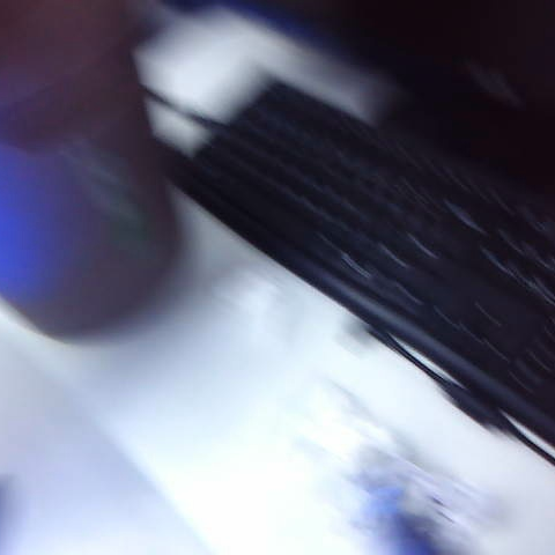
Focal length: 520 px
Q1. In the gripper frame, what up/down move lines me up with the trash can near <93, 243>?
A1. down 68mm

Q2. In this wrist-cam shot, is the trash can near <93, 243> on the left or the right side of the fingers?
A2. left

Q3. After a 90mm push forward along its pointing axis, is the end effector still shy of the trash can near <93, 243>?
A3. yes

